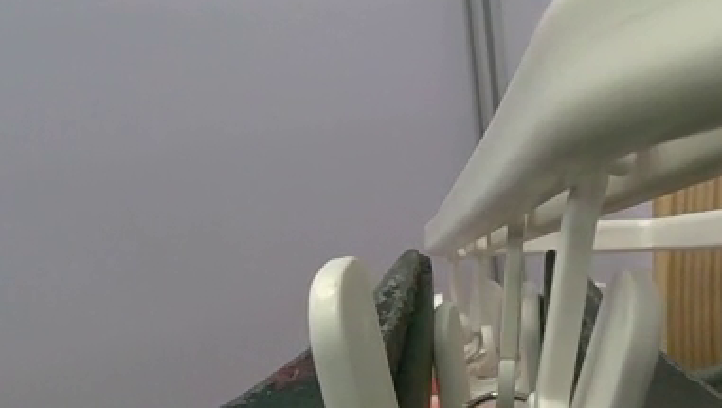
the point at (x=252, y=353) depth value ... 87 cm
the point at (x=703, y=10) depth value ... 6 cm
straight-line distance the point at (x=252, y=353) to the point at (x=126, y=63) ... 31 cm
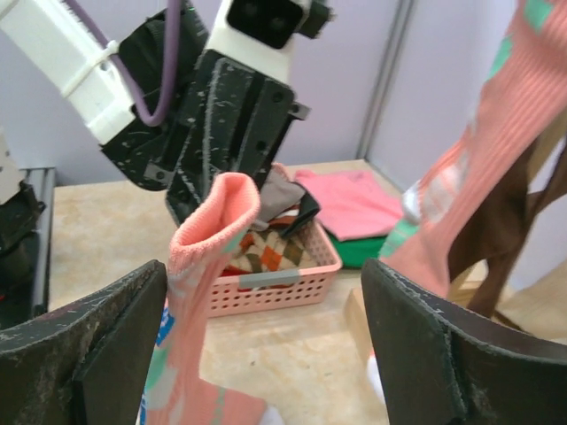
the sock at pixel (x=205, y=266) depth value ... 14 cm
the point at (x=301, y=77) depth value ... 84 cm
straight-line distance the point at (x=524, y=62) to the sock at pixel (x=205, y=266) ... 21 cm
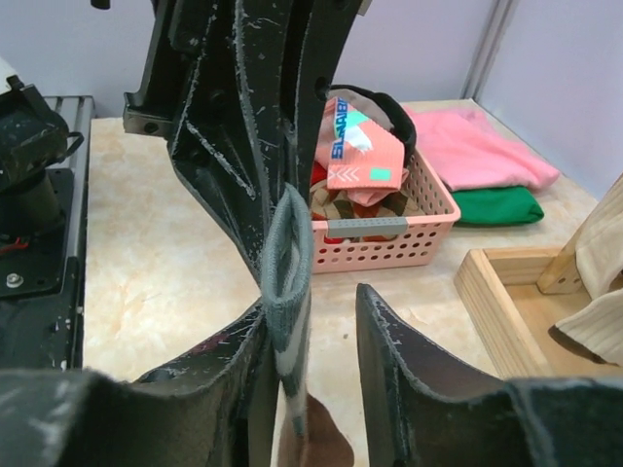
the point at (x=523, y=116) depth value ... 77 cm
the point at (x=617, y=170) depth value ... 61 cm
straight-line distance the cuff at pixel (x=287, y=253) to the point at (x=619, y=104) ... 69 cm
